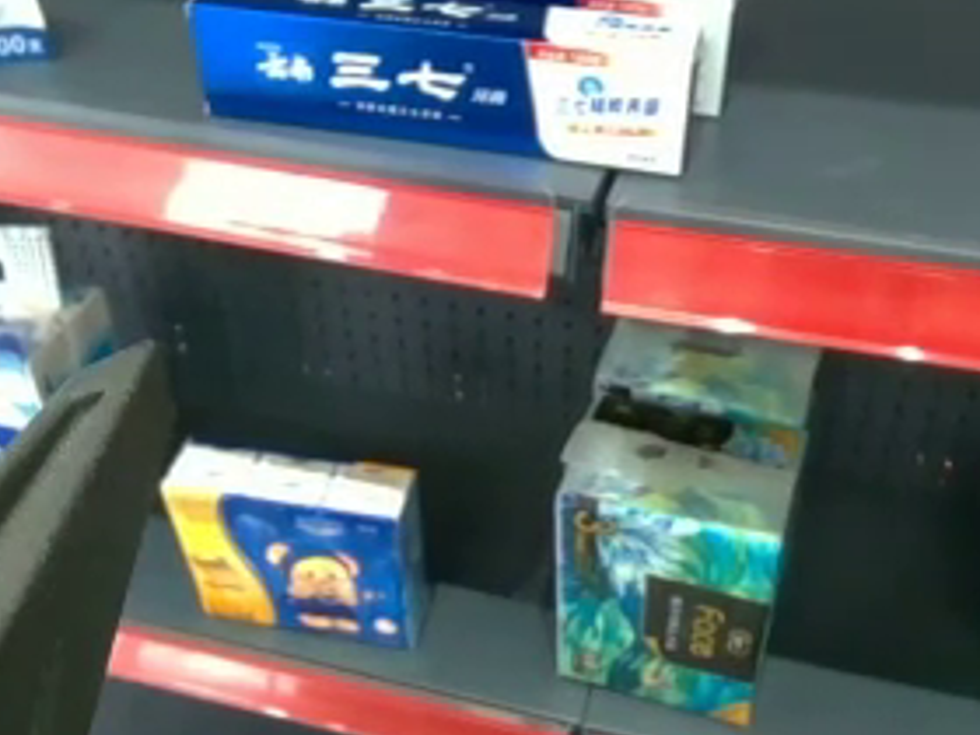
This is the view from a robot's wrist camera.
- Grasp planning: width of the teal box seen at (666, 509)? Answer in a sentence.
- For the teal box seen at (666, 509), the width is 0.129 m.
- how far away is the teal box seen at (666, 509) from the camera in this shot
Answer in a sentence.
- The teal box seen at (666, 509) lies at roughly 0.649 m from the camera.
